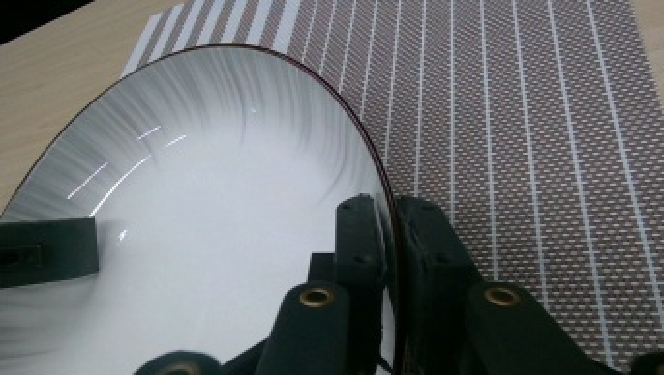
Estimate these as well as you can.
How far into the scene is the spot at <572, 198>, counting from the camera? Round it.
About 12 centimetres

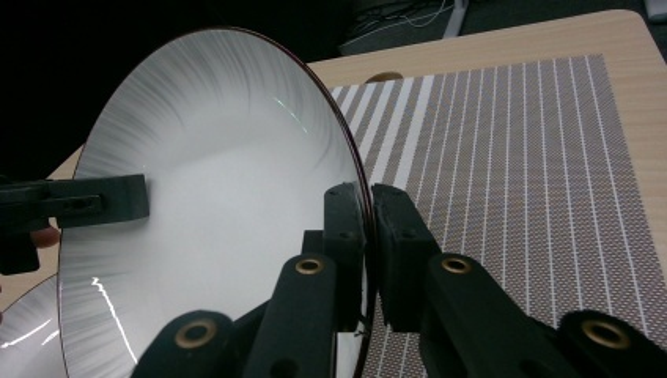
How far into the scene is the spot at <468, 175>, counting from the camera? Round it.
About 27 centimetres

